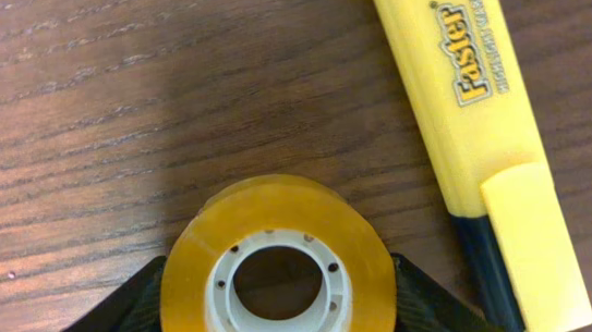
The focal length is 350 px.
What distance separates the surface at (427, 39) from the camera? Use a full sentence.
As far as I can tell, the surface at (427, 39) is 79 mm from the camera.
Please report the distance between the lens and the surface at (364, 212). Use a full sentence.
The distance between the camera and the surface at (364, 212) comes out to 98 mm.
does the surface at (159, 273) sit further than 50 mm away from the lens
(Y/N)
Y
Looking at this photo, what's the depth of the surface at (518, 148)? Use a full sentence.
The estimated depth of the surface at (518, 148) from the camera is 83 mm.
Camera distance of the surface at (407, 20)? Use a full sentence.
The surface at (407, 20) has a depth from the camera of 79 mm.
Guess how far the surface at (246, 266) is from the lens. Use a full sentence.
From where the picture was taken, the surface at (246, 266) is about 98 mm away.
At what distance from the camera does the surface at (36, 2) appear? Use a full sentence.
The depth at the surface at (36, 2) is 87 mm.
